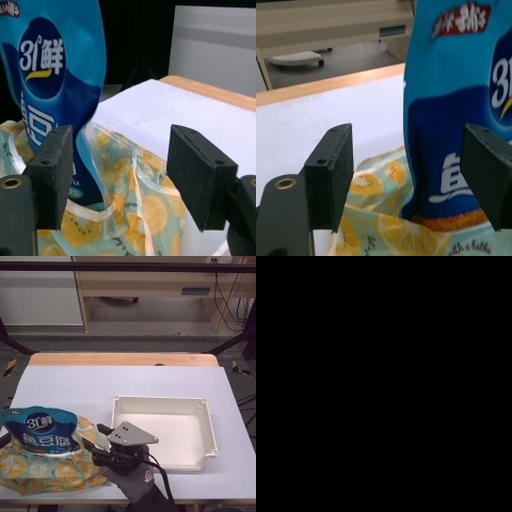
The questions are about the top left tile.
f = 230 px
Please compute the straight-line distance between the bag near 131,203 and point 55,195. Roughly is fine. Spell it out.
sixteen centimetres
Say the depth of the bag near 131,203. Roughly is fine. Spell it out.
twenty-two centimetres
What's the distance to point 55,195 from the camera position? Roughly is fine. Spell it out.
seven centimetres
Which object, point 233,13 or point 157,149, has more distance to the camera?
point 233,13
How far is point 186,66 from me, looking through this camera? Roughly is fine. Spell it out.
one hundred seventy-two centimetres
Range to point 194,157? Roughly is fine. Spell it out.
eight centimetres
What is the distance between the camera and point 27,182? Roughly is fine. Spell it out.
six centimetres
